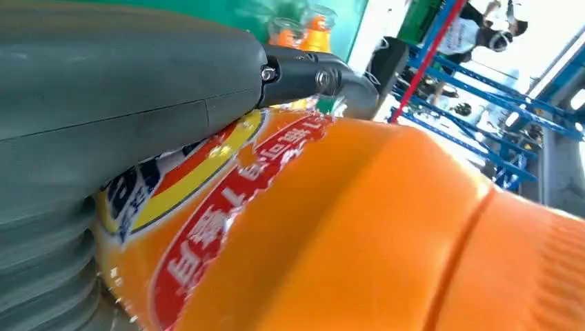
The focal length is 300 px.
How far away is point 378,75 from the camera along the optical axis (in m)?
1.077

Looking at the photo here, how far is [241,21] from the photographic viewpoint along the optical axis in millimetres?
403
